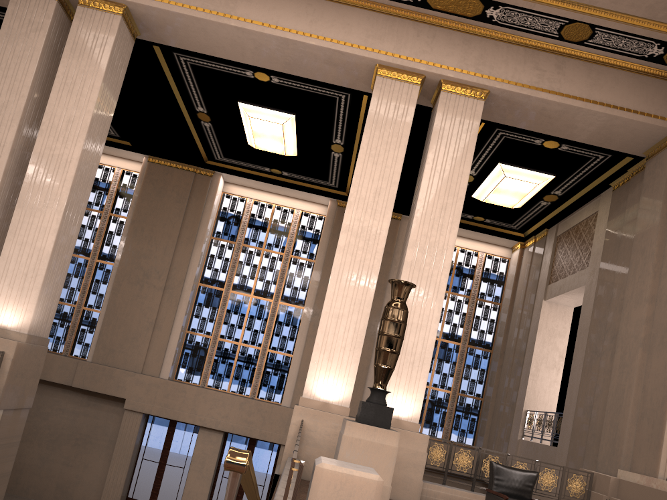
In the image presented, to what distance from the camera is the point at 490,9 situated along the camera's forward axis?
361 inches

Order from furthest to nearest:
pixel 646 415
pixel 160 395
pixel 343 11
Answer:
pixel 160 395, pixel 343 11, pixel 646 415

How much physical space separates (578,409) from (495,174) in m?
5.01

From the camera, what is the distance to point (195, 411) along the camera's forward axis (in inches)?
564

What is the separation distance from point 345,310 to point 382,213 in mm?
1594

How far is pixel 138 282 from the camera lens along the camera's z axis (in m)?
15.4

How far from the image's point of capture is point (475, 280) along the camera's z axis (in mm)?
16404

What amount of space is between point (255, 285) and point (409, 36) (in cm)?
848

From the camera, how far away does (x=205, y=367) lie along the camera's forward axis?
15528 mm

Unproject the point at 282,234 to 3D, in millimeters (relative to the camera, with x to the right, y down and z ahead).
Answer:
(-1401, -413, 16514)

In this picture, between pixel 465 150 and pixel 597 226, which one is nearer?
pixel 465 150

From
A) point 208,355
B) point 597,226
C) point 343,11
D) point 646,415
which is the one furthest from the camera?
point 208,355

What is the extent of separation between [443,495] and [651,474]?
2.83m

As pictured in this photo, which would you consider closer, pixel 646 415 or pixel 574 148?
pixel 646 415

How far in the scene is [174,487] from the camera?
47.1 ft

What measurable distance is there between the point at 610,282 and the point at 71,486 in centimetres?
1333

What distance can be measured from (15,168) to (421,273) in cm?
642

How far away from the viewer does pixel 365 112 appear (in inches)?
442

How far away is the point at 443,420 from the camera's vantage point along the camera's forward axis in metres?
15.5

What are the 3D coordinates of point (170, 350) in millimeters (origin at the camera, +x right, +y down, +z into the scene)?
(-4220, 2591, 15059)

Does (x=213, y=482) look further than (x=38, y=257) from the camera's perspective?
Yes

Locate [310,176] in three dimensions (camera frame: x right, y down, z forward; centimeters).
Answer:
(-59, -185, 1534)

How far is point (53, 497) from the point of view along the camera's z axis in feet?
46.9
